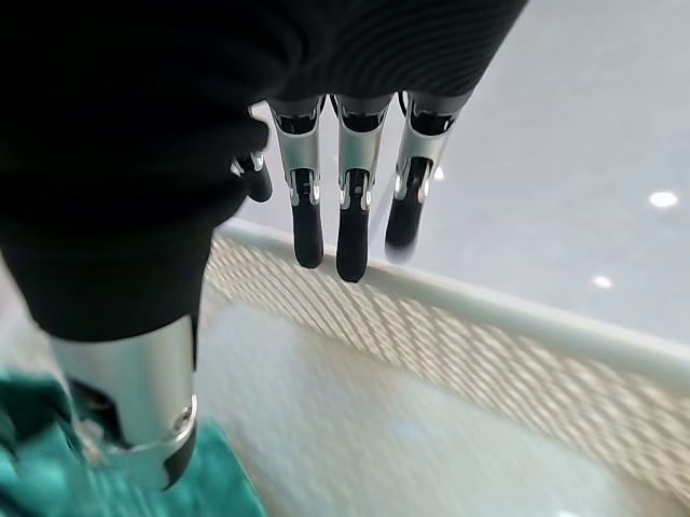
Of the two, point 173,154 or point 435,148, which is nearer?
point 173,154

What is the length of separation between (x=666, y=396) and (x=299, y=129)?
18.7 cm

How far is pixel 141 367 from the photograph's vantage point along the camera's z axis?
6.7 centimetres

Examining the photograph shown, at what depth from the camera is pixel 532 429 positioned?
17.2cm

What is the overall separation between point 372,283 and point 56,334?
0.350 ft

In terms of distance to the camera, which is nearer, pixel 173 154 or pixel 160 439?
pixel 173 154

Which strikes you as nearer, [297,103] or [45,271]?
[45,271]

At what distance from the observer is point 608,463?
0.152 m

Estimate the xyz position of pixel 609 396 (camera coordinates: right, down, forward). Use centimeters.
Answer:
(13.4, 5.8, 16.0)

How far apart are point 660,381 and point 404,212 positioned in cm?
12.6

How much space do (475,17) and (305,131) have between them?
0.244ft

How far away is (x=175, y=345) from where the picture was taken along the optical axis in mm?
71

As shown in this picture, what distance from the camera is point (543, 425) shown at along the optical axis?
6.31 inches

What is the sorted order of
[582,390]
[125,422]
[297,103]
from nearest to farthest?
[125,422], [297,103], [582,390]

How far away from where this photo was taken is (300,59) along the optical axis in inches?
2.38

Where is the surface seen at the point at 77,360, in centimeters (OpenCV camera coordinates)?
(-4.6, 1.6, 6.3)

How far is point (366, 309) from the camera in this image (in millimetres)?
163

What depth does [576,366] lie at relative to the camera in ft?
0.514

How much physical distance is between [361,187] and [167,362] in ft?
0.361

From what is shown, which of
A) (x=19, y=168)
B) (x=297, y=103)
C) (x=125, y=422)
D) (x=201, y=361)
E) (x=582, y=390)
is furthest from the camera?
(x=201, y=361)

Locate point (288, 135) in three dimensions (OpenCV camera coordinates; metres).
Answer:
(-0.015, -0.054, 0.132)

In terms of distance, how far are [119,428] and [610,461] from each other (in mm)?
193

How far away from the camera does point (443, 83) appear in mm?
86
